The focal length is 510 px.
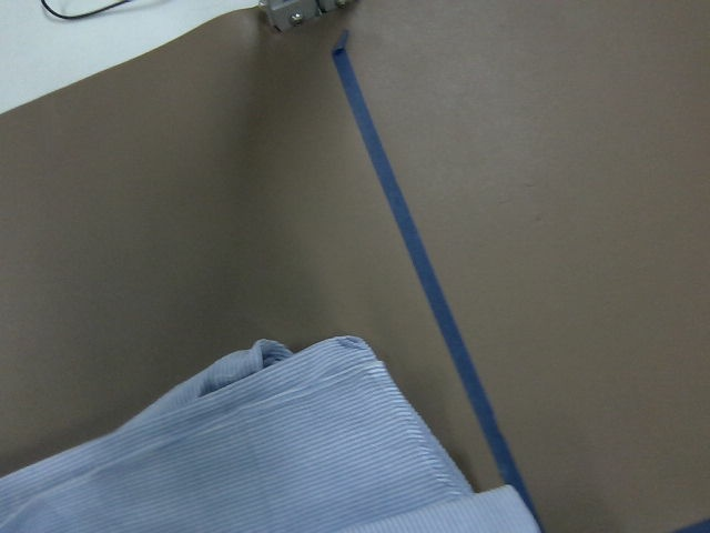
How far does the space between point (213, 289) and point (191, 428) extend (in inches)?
3.26

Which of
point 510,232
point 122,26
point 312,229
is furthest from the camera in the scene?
point 122,26

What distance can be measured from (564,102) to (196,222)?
0.795 ft

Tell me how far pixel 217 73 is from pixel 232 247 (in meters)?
0.124

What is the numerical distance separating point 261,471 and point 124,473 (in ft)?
0.265

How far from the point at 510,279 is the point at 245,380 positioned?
6.51 inches

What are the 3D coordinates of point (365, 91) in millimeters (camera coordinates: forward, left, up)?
(337, -6, 114)

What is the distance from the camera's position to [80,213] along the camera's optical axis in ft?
1.123

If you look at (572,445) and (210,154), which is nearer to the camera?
(572,445)

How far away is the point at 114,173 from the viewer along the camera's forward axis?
346mm

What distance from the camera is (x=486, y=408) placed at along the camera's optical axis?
0.281 m

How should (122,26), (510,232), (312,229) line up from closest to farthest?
(510,232) < (312,229) < (122,26)

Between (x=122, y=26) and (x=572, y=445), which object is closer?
(x=572, y=445)

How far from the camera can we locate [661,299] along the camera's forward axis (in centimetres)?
28.4

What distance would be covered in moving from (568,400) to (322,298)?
0.149 meters

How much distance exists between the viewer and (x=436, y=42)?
339 mm

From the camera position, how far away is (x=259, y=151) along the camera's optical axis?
33.7cm

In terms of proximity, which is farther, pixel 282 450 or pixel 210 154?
pixel 210 154

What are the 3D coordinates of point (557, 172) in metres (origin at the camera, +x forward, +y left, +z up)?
(0.305, -0.119, 0.055)

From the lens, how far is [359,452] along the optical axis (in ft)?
0.929

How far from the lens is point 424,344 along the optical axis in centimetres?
29.4

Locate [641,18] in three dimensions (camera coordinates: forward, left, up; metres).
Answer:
(0.325, -0.182, 0.157)

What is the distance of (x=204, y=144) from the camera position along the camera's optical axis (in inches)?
13.48
